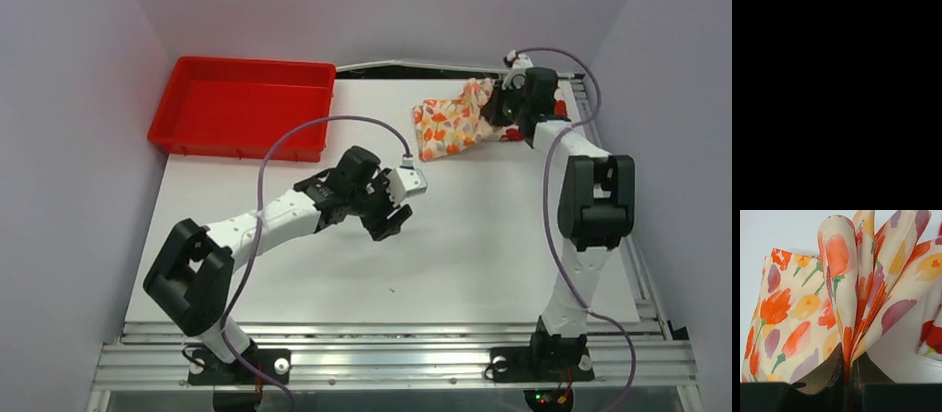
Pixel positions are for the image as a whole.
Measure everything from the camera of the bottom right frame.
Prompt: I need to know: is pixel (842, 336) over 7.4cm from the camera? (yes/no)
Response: yes

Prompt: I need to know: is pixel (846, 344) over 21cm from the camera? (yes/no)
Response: no

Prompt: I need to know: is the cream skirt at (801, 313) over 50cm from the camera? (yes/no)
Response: no

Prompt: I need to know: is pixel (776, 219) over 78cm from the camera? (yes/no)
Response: no

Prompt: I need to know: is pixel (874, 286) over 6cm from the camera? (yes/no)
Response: yes

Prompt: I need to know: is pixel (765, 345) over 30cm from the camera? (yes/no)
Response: no

